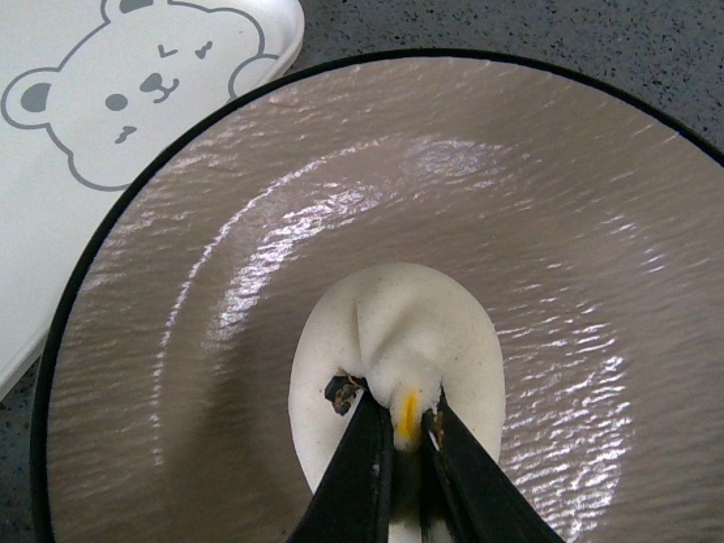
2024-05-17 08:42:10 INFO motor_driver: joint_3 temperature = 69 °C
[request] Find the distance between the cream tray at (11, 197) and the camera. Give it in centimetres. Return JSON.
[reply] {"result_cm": 21.6}
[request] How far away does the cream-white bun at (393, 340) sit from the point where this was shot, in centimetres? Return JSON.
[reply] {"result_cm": 9.0}
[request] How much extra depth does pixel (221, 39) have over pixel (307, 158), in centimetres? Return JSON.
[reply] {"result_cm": 7.8}
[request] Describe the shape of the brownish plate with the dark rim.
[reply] Round
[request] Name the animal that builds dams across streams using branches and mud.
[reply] The beaver
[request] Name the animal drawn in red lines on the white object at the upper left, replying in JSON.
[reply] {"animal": "bear", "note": "the lines are grey, not red"}
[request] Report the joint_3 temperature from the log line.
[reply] 69 °C
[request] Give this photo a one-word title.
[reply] Pinch
